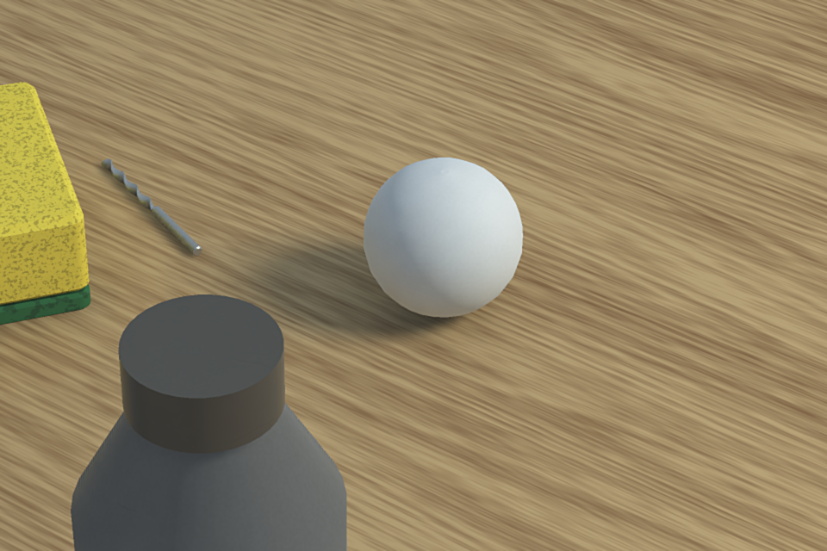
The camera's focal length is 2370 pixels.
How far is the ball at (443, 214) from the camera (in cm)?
62.6
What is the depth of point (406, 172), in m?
0.626
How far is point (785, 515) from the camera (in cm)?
58.1
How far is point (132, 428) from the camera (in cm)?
43.5
